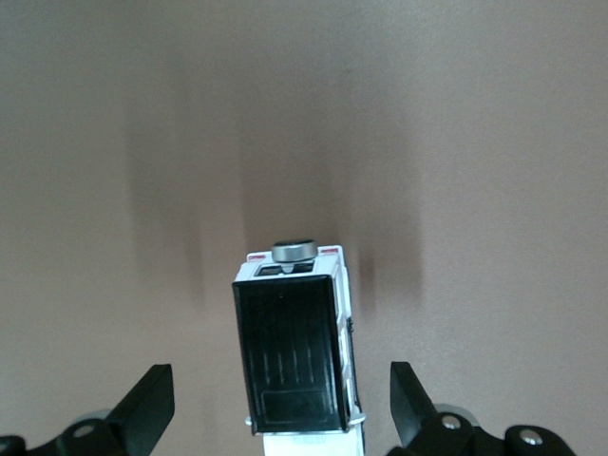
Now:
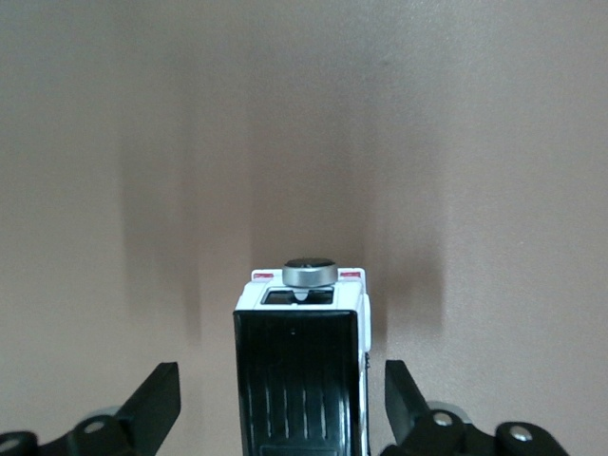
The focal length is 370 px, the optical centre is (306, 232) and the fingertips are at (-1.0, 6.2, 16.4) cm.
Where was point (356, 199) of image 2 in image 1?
[332, 187]
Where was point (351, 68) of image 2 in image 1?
[320, 77]
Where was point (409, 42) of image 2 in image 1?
[367, 51]
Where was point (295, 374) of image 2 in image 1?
[285, 330]
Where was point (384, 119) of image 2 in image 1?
[350, 118]
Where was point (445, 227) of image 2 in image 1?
[409, 207]
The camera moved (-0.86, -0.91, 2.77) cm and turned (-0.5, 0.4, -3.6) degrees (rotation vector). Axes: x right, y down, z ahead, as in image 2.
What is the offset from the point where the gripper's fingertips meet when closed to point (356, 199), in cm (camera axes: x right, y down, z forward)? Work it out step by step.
Same point in image 1: (332, 187)
Lens distortion: small
Without the rotation = (332, 187) rotated by (0.5, -0.4, 3.6) degrees = (332, 185)
Shift in x = 332 − 356 = -24 px
Pixels from centre = 332 − 306 = 26 px
Depth = (focal length × move right − pixels from centre × move ahead) ÷ shift = (370 × (-0.86) − 26 × 2.77) ÷ (-24) = (-318.2 − 72.02) ÷ (-24) = -390.22 ÷ (-24) = 16.3 cm
Right of the camera = (x − centre x) × depth ÷ focal length = (356 − 306) × 16.3 ÷ 370 = 2.2 cm
Down from the camera = (y − centre y) × depth ÷ focal length = (199 − 232) × 16.3 ÷ 370 = -1.5 cm
From the fingertips = (right, down, depth) − fingertips = (2.2, -1.5, 16.3) − (-1.0, 6.2, 16.4) = (3.2, -7.7, -0.1) cm
Between the fingers? no
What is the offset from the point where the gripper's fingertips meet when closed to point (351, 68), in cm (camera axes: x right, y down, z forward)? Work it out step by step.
Same point in image 1: (320, 77)
Lens distortion: small
Without the rotation = (320, 77) rotated by (0.5, -0.4, 3.6) degrees = (327, 74)
Shift in x = 327 − 351 = -24 px
Pixels from centre = 327 − 306 = 21 px
Depth = (focal length × move right − pixels from centre × move ahead) ÷ shift = (370 × (-0.86) − 21 × 2.77) ÷ (-24) = (-318.2 − 58.17) ÷ (-24) = -376.37 ÷ (-24) = 15.7 cm
Right of the camera = (x − centre x) × depth ÷ focal length = (351 − 306) × 15.7 ÷ 370 = 1.9 cm
Down from the camera = (y − centre y) × depth ÷ focal length = (68 − 232) × 15.7 ÷ 370 = -7.0 cm
From the fingertips = (right, down, depth) − fingertips = (1.9, -7.0, 15.7) − (-1.0, 6.2, 16.4) = (2.9, -13.2, -0.7) cm
Between the fingers? no
